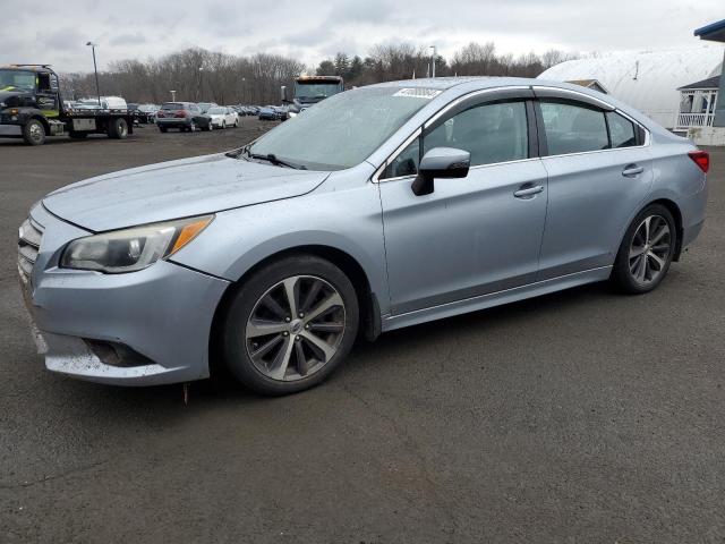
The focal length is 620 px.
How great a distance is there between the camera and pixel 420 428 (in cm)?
293

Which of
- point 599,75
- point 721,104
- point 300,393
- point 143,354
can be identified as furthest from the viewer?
point 599,75

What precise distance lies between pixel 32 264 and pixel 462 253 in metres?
2.28

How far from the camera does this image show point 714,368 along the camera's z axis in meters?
3.61

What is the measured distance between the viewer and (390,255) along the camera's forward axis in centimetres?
338

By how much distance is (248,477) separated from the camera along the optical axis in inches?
101

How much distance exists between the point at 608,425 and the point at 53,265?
2701mm

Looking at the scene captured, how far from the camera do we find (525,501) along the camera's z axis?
2412 mm

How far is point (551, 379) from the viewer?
3.46 metres

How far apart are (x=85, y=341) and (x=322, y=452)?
3.88 feet

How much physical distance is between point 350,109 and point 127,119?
28048 mm

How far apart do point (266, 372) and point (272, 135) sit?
199cm

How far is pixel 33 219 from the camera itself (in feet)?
10.7

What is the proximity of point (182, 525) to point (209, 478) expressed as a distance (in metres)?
0.29

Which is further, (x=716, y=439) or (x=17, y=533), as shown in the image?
(x=716, y=439)

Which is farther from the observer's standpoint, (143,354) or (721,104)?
(721,104)

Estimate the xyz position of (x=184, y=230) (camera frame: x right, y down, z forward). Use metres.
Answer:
(-0.81, -0.19, 2.82)

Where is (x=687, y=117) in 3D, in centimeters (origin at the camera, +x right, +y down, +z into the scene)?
(2041, -972, 3900)

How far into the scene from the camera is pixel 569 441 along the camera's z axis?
283cm

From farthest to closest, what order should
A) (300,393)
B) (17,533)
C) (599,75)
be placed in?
(599,75)
(300,393)
(17,533)

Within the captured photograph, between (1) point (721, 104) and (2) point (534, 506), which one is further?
(1) point (721, 104)

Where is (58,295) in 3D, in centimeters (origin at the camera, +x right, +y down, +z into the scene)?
(-136, 10, 277)

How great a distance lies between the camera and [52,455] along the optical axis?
2.70m
